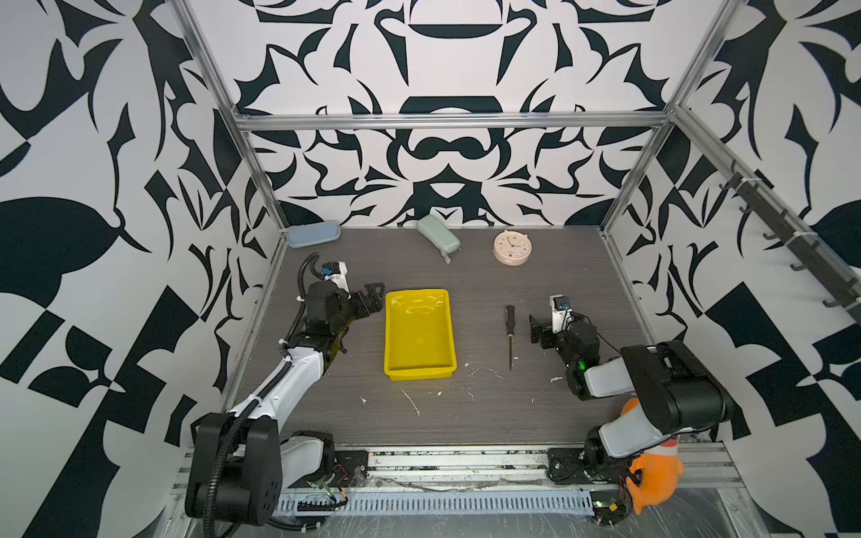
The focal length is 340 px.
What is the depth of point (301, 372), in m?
0.554
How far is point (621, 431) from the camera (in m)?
0.604
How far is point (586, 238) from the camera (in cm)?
123.4
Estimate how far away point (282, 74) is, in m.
0.868
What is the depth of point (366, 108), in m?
0.942
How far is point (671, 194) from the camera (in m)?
0.961
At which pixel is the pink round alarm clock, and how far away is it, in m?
(511, 248), 1.142 m
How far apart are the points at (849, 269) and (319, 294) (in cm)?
89.4
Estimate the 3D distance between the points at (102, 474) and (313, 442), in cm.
36.0
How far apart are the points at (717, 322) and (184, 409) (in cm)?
126.7
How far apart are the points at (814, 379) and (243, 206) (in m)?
1.378
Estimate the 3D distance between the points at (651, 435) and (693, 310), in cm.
50.3
